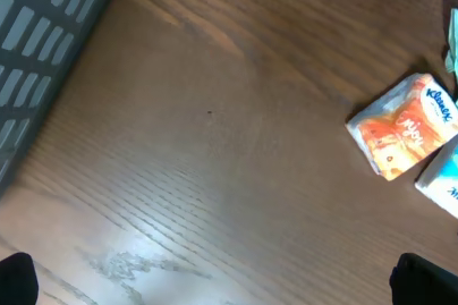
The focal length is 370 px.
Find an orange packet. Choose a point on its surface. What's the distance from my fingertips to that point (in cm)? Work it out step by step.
Where the fingertips would meet: at (206, 276), depth: about 9.5 cm
Orange packet: at (409, 121), depth: about 27.1 cm
Forward = object depth - fingertip depth = 27.1 - 9.5 = 17.6 cm
Right of the fingertips: about 14.9 cm
Down from the fingertips: about -5.2 cm
Distance = sqrt(forward^2 + right^2 + down^2) = sqrt(17.6^2 + 14.9^2 + (-5.2)^2) = 23.6 cm
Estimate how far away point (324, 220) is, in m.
0.311
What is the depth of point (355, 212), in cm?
30.9
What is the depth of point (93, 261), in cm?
32.4
